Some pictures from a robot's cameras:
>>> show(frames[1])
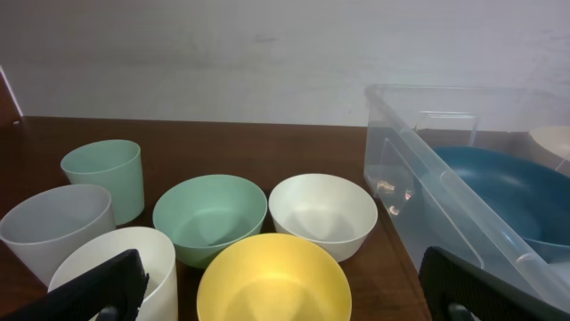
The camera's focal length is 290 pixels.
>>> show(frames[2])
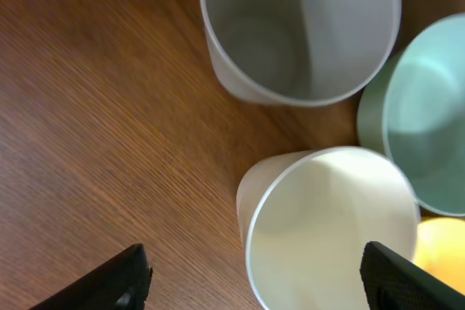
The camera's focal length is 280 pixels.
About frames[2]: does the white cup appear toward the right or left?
right

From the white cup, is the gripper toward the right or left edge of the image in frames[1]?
right

